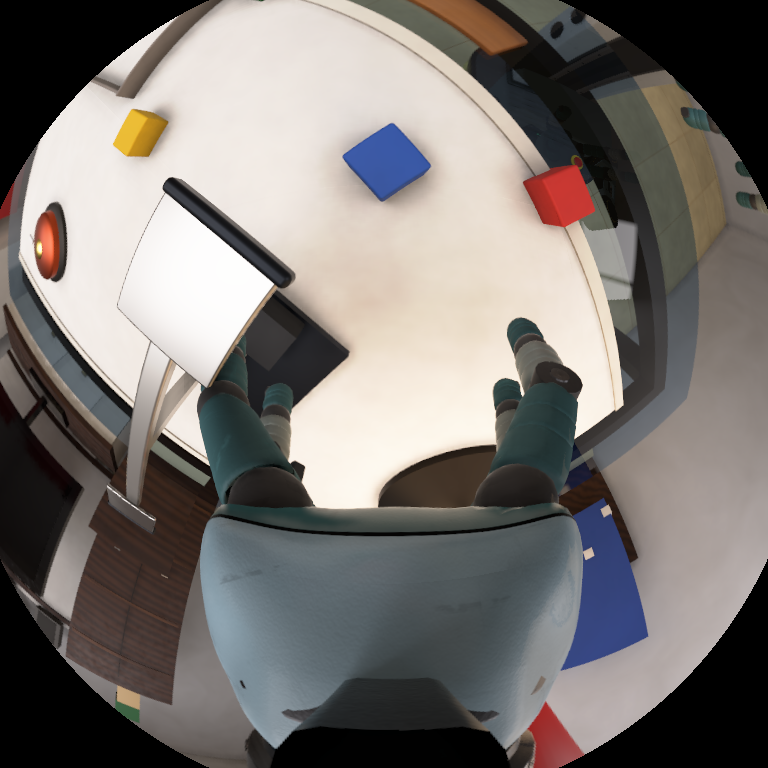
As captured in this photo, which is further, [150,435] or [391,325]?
[391,325]

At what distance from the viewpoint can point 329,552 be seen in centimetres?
2.9

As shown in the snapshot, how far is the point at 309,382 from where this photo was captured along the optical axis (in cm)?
21.3

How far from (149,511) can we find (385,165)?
1321 mm

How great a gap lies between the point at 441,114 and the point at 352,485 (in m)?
0.40

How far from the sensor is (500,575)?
0.082 ft

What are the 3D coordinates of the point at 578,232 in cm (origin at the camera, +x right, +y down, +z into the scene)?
(15.1, -11.8, 13.1)

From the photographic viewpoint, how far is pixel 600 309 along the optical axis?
168mm

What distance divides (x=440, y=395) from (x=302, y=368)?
0.411ft

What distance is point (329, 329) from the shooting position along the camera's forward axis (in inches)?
7.55

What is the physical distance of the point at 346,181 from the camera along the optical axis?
0.414 feet

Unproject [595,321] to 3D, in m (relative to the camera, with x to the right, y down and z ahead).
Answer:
(0.202, -0.060, 0.178)

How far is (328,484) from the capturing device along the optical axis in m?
0.33

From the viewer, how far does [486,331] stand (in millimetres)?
191

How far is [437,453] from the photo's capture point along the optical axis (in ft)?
0.93

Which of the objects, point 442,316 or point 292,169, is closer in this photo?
point 292,169

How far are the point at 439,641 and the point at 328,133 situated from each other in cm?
21.3

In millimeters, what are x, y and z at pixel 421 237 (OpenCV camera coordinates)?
(25, -98, 150)

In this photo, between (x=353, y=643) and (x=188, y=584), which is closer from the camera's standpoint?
(x=353, y=643)

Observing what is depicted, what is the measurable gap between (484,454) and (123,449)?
214.8cm

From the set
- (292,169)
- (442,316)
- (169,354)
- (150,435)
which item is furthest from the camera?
(442,316)

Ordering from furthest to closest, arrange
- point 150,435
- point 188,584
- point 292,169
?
point 188,584 > point 292,169 > point 150,435

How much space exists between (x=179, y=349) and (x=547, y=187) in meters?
0.20
